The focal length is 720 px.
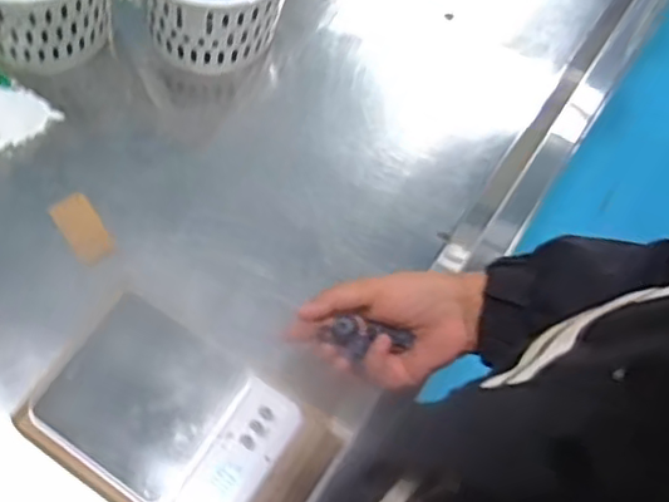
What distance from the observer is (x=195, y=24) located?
0.74 m

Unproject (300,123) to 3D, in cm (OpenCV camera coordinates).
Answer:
(-4.5, -14.9, 86.8)

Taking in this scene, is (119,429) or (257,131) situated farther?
(257,131)

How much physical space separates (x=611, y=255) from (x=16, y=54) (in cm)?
59.7

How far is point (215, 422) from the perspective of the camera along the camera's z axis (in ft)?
1.81

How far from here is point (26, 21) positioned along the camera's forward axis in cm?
69.2

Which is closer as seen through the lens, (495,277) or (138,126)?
(495,277)

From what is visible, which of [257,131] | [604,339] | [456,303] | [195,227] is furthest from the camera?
[257,131]

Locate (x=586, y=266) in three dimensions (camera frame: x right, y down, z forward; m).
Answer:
(0.150, 0.011, 0.489)

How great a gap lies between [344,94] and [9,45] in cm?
41.5

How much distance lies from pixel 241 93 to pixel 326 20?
0.17 m

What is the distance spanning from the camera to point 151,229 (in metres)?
0.71

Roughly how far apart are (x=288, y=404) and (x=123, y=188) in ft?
0.97

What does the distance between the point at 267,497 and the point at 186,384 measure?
0.356 feet

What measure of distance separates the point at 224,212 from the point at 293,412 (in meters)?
0.26

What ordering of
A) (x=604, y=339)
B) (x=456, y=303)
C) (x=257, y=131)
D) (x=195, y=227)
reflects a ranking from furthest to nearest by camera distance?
1. (x=257, y=131)
2. (x=195, y=227)
3. (x=456, y=303)
4. (x=604, y=339)

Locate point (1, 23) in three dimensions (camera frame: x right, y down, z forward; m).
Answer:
(-0.340, -0.235, 0.695)

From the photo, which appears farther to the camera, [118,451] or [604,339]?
[118,451]

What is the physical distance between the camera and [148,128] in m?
0.77

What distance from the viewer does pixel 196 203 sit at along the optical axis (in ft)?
2.45

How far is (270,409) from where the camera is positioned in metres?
0.58

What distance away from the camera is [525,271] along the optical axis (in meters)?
0.51

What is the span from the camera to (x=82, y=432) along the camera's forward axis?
0.52 metres
